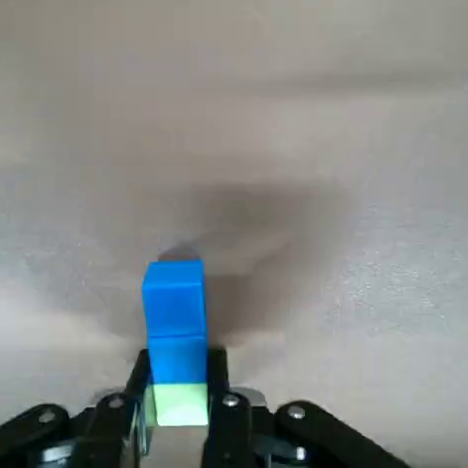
Does the blue cubes span less than 5 centimeters in width? Format: JSON
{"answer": true}
What should the robot do to move the blue cubes at (176, 310) to where the pale green block at (182, 403) is? Give the distances along the camera's left/right, up/down and forward/back. I need it in cm. Use signs: + is right and up and forward. Format: JSON
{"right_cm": 0.1, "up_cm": -3.4, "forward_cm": 0.9}
